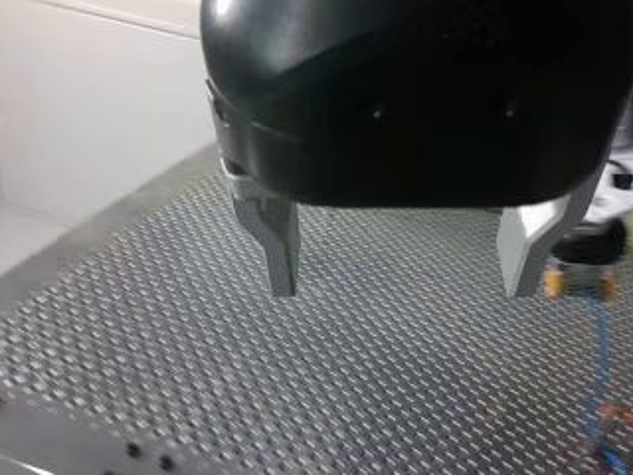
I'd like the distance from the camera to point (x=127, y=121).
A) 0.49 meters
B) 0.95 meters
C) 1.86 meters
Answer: C
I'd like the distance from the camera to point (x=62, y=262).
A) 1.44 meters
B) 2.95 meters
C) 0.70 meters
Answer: C
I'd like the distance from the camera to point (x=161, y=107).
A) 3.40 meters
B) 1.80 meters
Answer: B
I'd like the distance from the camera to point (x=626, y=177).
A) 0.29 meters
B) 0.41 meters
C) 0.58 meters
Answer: C
